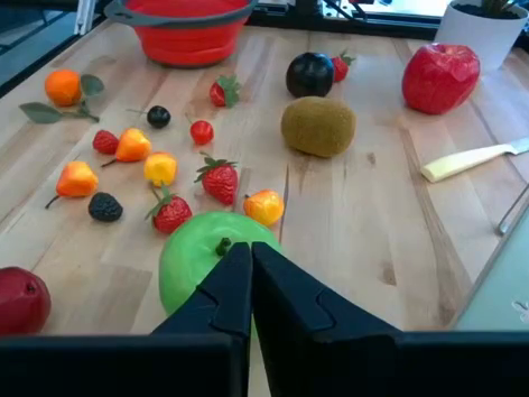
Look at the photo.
[request] If a vertical line swept across the image from left to right, which would it hit last: the kiwi at x=316, y=127 or the green apple at x=191, y=264?
[reply] the kiwi
[request] Suppose the green apple at x=191, y=264 stays put and the kiwi at x=316, y=127 gets nudged away from it. Seen from the camera, does the kiwi at x=316, y=127 slide right or left?
[reply] right
